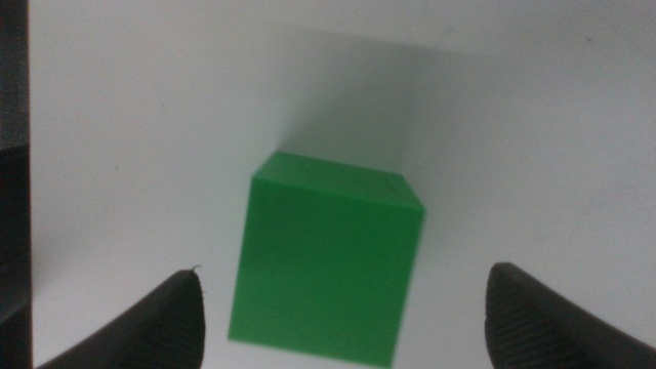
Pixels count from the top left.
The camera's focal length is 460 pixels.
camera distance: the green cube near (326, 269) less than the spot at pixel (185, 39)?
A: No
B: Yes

B

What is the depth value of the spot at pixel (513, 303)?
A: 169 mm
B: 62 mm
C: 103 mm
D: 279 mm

C

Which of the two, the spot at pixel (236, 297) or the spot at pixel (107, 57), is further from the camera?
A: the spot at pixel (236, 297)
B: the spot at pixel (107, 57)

B

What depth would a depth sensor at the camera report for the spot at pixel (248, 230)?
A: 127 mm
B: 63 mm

A

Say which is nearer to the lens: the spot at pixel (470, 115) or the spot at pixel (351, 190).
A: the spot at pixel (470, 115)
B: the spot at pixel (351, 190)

B

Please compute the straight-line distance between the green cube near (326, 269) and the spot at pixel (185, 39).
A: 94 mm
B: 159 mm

A

